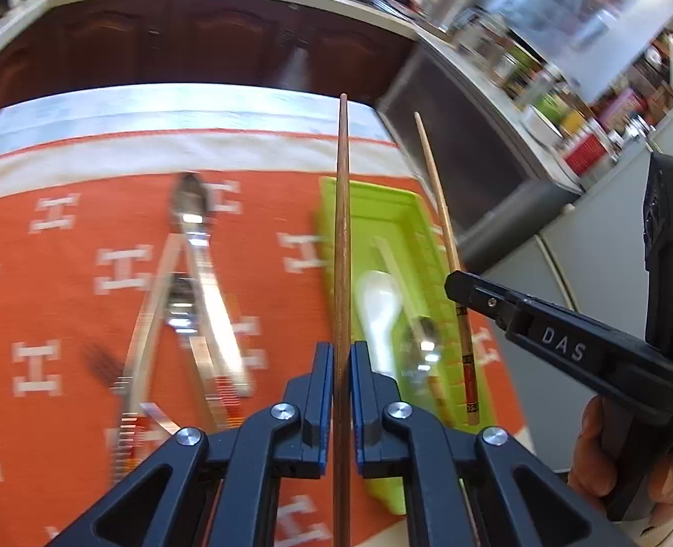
**Question:** camera distance: the metal spoon located at (422, 340) less than the spot at pixel (529, 70)? (yes/no)
Don't guess: give "null" if it isn't shown.
**Answer:** Yes

**Question:** Determine the additional camera distance of the spot at pixel (360, 221) over the spot at pixel (184, 326). Answer in a sentence.
**Answer:** The extra depth of the spot at pixel (360, 221) over the spot at pixel (184, 326) is 5.1 inches.

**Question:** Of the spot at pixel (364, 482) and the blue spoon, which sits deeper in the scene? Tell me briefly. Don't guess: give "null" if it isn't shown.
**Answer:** null

**Question:** Is there a white ceramic spoon in view? (yes/no)
**Answer:** Yes

**Question:** Which of the two, the dark brown chopstick located at (342, 231) or the spot at pixel (551, 215), is further from the camera? Answer in a sentence. Don't guess: give "null" if it isn't shown.
**Answer:** Of the dark brown chopstick located at (342, 231) and the spot at pixel (551, 215), the more remote from the camera is the spot at pixel (551, 215).

